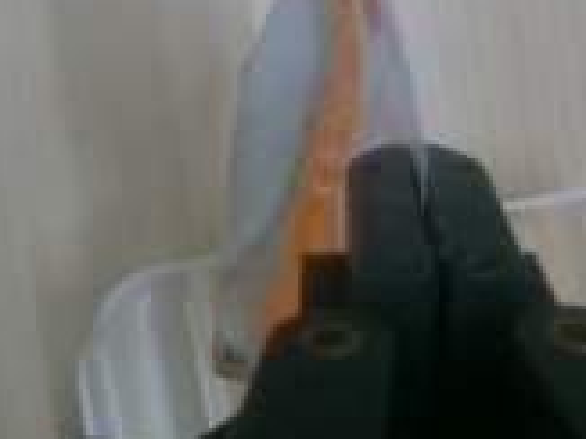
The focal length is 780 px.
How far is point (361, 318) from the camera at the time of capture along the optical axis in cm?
7.6

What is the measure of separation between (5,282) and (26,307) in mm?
14

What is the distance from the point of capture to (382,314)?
0.267 ft

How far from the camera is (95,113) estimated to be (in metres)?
0.333

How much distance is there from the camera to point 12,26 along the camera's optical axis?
327 millimetres

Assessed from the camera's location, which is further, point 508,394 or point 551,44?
point 551,44

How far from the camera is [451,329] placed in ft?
0.266

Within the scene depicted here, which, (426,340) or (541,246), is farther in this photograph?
(541,246)

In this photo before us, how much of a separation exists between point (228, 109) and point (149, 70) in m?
0.037

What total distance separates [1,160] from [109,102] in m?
0.050

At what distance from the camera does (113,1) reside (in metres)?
0.330

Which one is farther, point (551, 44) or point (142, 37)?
point (551, 44)

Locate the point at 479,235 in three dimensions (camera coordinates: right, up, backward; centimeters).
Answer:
(2.1, -0.2, -8.8)

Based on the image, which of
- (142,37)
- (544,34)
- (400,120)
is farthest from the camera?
(544,34)

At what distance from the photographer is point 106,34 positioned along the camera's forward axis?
331 millimetres

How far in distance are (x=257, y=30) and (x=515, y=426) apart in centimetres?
28.7

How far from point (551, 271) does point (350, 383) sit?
31.5 centimetres

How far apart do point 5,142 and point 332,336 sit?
0.937 feet

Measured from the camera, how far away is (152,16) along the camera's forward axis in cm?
33.3

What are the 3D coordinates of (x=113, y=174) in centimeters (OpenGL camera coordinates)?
(-7.6, 2.0, -33.6)

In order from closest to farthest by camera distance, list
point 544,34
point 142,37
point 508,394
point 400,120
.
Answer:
1. point 508,394
2. point 400,120
3. point 142,37
4. point 544,34

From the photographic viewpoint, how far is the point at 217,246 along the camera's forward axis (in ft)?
1.128

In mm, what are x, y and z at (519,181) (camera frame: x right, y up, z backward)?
(106, 18, -359)
